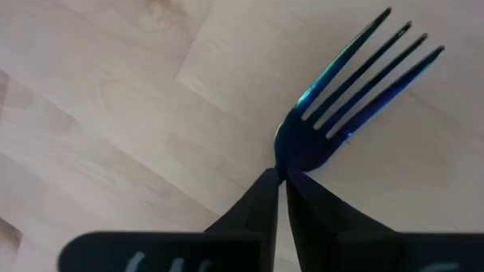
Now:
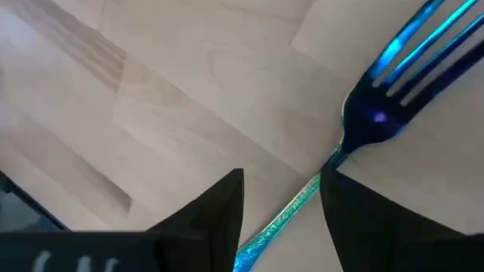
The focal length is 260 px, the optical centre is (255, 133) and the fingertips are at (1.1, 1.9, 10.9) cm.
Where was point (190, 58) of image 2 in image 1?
[81, 87]
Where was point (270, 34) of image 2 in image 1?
[156, 69]
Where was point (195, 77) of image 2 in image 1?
[87, 106]
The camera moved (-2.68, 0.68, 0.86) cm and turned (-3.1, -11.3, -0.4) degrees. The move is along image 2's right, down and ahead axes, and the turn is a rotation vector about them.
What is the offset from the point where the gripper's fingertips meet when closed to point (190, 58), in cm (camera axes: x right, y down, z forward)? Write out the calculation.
In image 1: (81, 87)
Lens distortion: small
With the camera's turn undone = (81, 87) rotated by (3.1, 11.3, 0.4) degrees = (146, 77)
Shift in x = 146 − 190 = -44 px
Pixels from centre = 146 − 255 = -109 px
Depth = (focal length × move right − pixels from centre × move ahead) / shift = (260 × (-2.68) − (-109) × 0.86) / (-44) = (-696.8 − (-93.74)) / (-44) = -603.06 / (-44) = 13.7 cm
Right of the camera = (x − centre x) × depth / focal length = (190 − 255) × 13.7 / 260 = -3.4 cm
Down from the camera = (y − centre y) × depth / focal length = (58 − 133) × 13.7 / 260 = -4.0 cm
Offset = (right, down, depth) − fingertips = (-3.4, -4.0, 13.7) − (1.1, 1.9, 10.9) = (-4.5, -5.9, 2.8) cm
Between the fingers? no
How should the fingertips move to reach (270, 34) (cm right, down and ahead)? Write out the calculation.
In image 1: (156, 69)
Lens distortion: small
With the camera's turn undone = (156, 69) rotated by (3.1, 11.3, 0.4) degrees = (211, 57)
Shift in x = 211 − 270 = -59 px
Pixels from centre = 211 − 255 = -44 px
Depth = (focal length × move right − pixels from centre × move ahead) / shift = (260 × (-2.68) − (-44) × 0.86) / (-59) = (-696.8 − (-37.84)) / (-59) = -658.96 / (-59) = 11.2 cm
Right of the camera = (x − centre x) × depth / focal length = (270 − 255) × 11.2 / 260 = 0.6 cm
Down from the camera = (y − centre y) × depth / focal length = (34 − 133) × 11.2 / 260 = -4.3 cm
Offset = (right, down, depth) − fingertips = (0.6, -4.3, 11.2) − (1.1, 1.9, 10.9) = (-0.5, -6.2, 0.3) cm
Between the fingers? no
